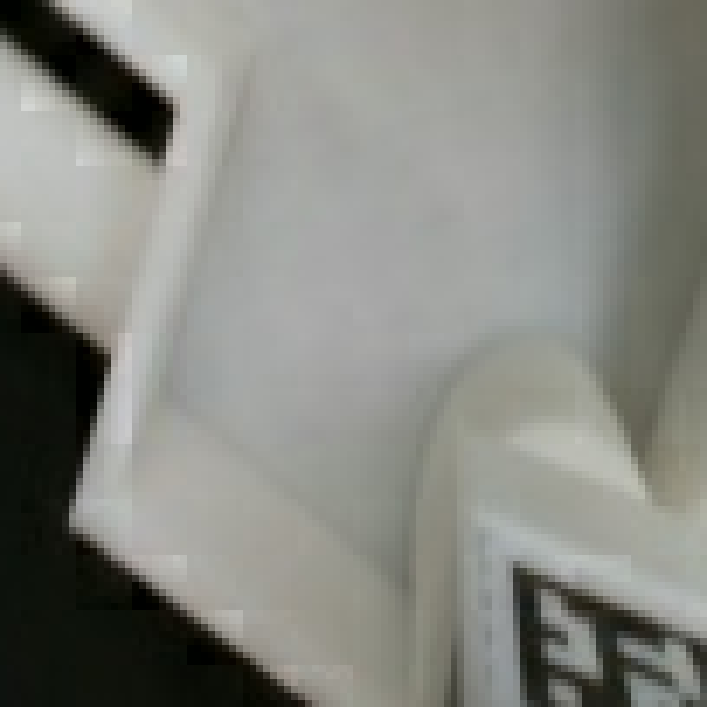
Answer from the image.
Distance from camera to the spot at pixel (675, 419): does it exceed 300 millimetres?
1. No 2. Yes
1
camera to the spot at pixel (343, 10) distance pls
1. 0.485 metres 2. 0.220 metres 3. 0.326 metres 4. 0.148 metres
4
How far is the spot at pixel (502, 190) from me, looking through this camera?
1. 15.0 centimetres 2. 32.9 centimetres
1
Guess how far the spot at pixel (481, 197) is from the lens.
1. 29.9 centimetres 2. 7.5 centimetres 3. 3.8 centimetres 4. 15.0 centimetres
4
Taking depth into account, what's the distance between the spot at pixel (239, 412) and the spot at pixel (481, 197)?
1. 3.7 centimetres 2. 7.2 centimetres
1
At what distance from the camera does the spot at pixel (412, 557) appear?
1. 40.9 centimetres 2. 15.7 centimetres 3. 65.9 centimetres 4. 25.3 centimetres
2
